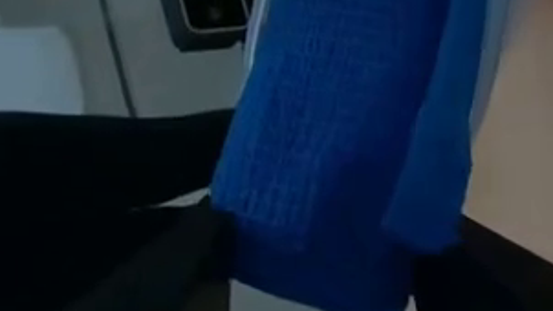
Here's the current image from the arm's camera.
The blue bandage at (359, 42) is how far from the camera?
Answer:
9.0 cm.
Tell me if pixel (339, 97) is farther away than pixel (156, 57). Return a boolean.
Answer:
False
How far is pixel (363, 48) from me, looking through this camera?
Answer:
9.0 cm.
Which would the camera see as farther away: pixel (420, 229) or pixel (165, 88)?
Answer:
Pixel (165, 88).
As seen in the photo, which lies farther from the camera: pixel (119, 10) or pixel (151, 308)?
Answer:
Pixel (119, 10).
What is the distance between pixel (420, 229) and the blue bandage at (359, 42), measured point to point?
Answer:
2.9 cm.
